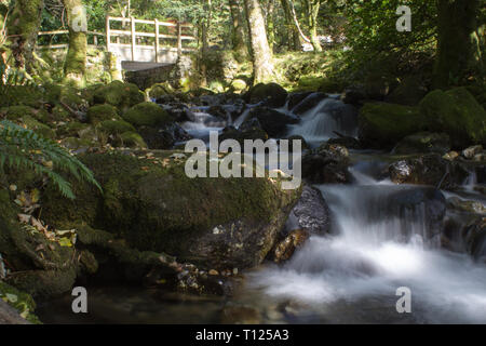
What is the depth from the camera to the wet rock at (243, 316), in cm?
350.0
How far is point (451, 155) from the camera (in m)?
7.57
